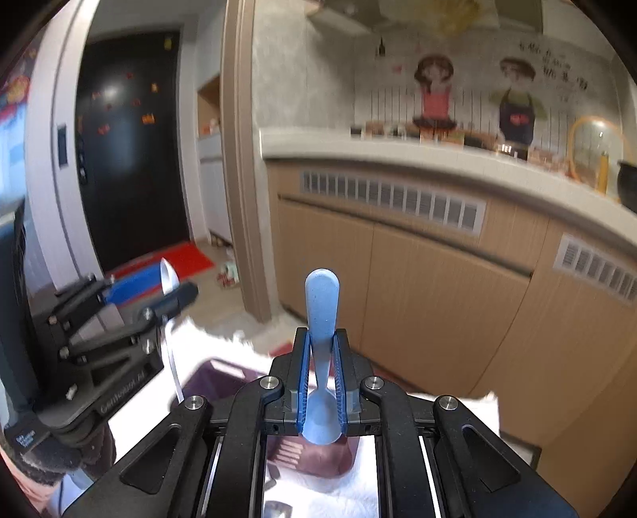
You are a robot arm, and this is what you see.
From the camera's point of view, how much farther is pixel column 280, row 320 than pixel column 334, row 184? about 525 mm
Please report the distance between the lens and pixel column 231, row 300. about 1380 mm
Compute the depth of pixel column 413, row 254 in camera coordinates. about 607 mm
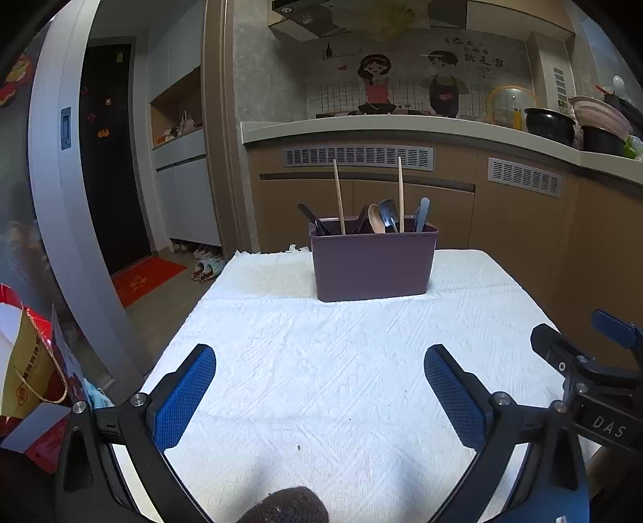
From the camera's point of view, how much farther is pixel column 260, row 316 than pixel column 491, row 370? about 127 mm
Please report the distance between the lens and pixel column 383, row 368. about 257 mm
Compute the depth of pixel column 483, row 280 in camera coordinates. about 394 mm
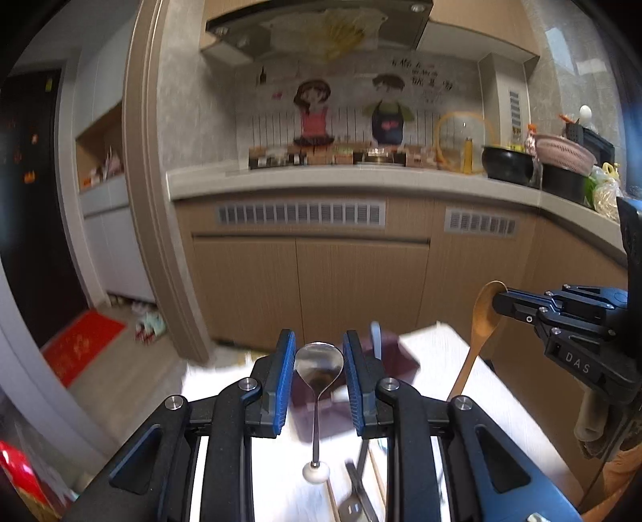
From the camera's point of view, how much farther is pixel column 157, row 223 than pixel column 449, row 190? about 146 mm
Please report the distance between the lens and pixel column 209, row 259. about 929 mm
Compute the depth of pixel column 368, row 135 in camera coordinates. about 1110 mm
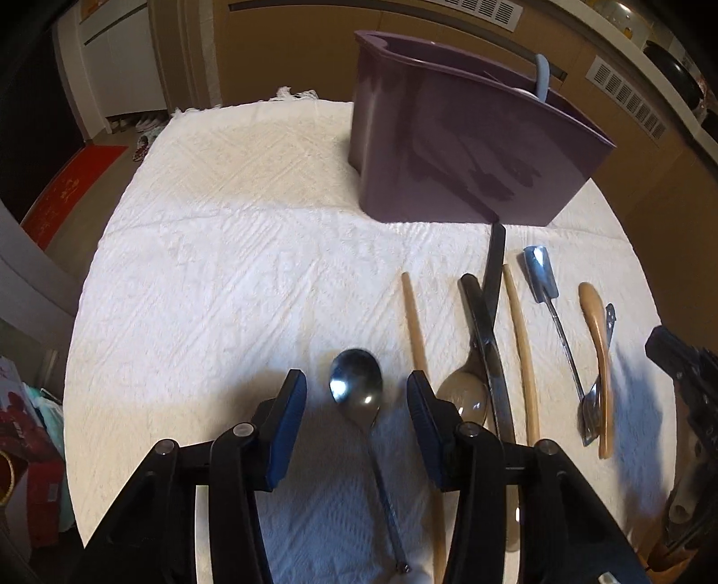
From the camera's point of view, how much farther is pixel column 588, row 293 than pixel column 406, row 107? about 74 mm
Please report the distance between the lens and pixel column 591, row 263. about 196 mm
Compute the depth of pixel column 261, row 326 in camera coordinates. about 134 mm
